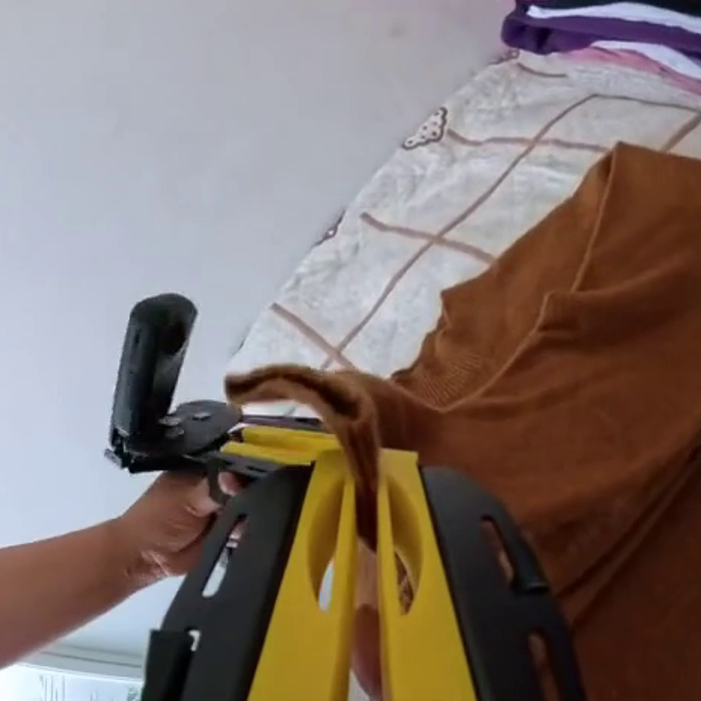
- Can you tell how far the spot at pixel (65, 339) is from the camera?
- It's about 67.5 cm away.
- Give the depth of the spot at pixel (676, 609) relative to the camera.
- It's roughly 17.4 cm from the lens.
- Distance of the spot at pixel (175, 287) from camera < 130 cm? Write 1 for yes and 0 for no.
- 1
